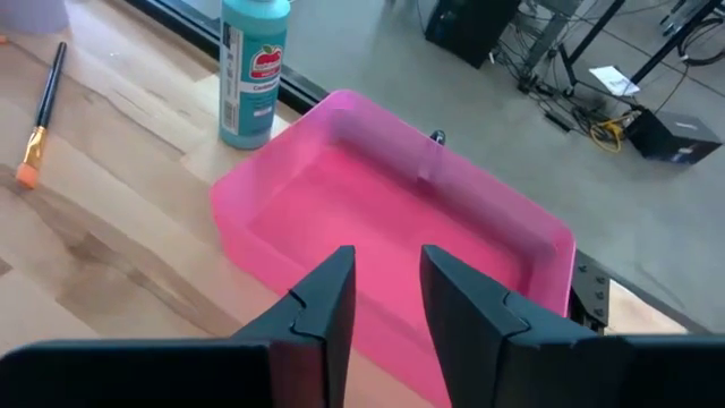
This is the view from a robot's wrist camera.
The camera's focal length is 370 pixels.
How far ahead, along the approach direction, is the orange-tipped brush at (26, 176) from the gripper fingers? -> 6.4 inches
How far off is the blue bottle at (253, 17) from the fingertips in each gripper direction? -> Left: 3.4 inches, up: 3.4 inches, forward: 7.5 inches
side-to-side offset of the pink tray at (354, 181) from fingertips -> Left: 0.7 inches
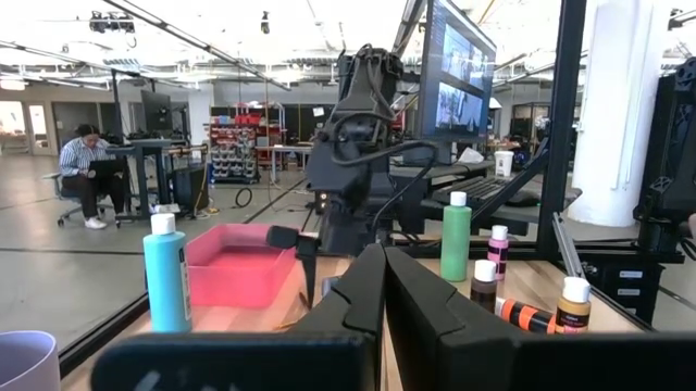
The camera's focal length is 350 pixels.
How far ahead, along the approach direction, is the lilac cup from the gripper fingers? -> 2.6 inches
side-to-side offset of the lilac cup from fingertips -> Left: 8.1 inches
